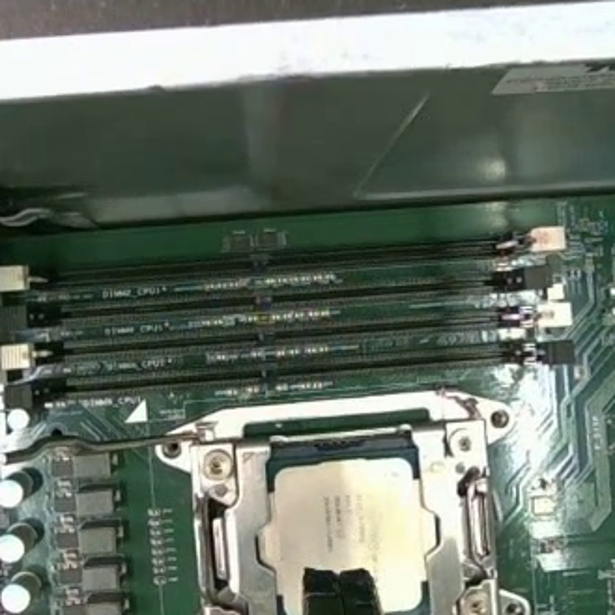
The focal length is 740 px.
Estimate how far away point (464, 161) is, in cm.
16.7
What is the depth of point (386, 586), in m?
0.203
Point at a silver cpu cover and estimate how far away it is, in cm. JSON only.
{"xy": [389, 498], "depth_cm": 20.4}
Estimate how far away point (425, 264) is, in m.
0.212
